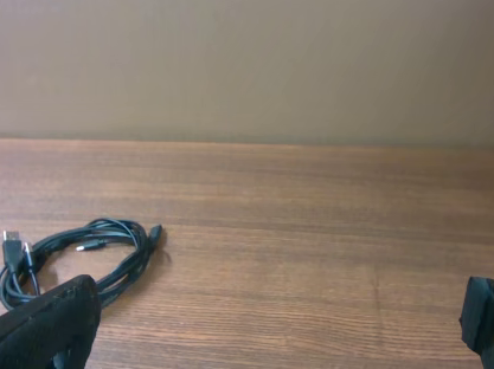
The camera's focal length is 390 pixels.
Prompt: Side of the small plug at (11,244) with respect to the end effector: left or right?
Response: left

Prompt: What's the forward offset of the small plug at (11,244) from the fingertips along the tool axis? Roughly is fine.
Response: 21 cm

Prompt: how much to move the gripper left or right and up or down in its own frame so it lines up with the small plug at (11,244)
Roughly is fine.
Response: 26 cm left, 15 cm down

